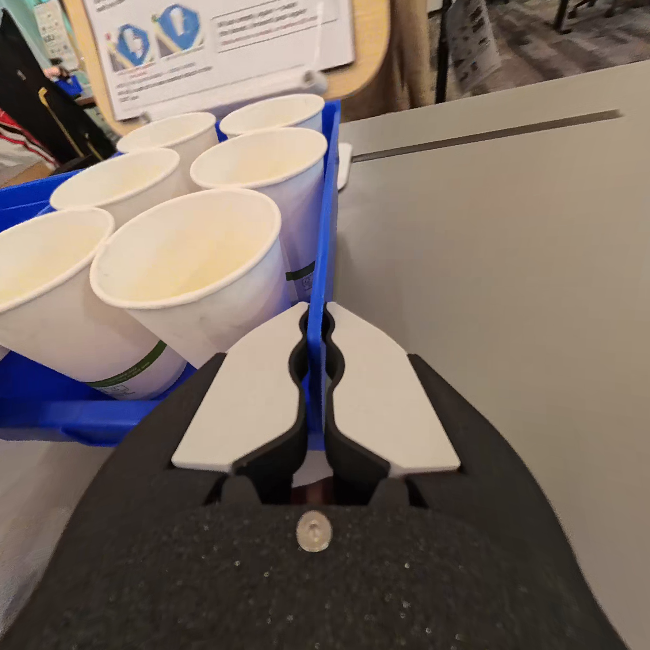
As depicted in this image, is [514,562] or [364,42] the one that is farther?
[364,42]

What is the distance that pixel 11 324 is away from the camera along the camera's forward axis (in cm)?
12.4

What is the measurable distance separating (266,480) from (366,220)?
1.074 ft

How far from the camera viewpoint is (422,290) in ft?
0.859

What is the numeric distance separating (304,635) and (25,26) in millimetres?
7213

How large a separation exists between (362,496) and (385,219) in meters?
0.286

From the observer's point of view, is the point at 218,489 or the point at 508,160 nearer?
the point at 218,489

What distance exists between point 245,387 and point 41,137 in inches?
64.28

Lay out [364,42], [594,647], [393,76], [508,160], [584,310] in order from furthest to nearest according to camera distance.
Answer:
[393,76] > [508,160] > [364,42] > [584,310] > [594,647]

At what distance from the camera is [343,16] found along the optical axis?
0.280m

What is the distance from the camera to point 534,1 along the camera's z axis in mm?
3892

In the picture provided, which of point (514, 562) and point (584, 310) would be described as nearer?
point (514, 562)

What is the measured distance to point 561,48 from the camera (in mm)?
2636

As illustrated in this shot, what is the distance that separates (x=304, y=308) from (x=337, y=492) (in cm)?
11.2

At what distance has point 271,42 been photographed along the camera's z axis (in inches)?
11.59

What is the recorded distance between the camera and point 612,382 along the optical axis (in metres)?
0.183

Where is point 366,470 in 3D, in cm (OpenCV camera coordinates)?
(1.0, 3.4, 6.8)

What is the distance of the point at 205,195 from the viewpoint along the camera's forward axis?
15.7 centimetres

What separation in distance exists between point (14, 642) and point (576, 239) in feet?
1.192

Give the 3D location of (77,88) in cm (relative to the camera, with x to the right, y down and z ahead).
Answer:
(-201.6, -192.0, 236.5)

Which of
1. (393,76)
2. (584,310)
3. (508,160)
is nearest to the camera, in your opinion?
(584,310)

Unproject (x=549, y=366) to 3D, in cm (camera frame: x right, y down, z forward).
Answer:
(14.7, 2.7, 19.7)

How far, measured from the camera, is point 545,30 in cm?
307.0
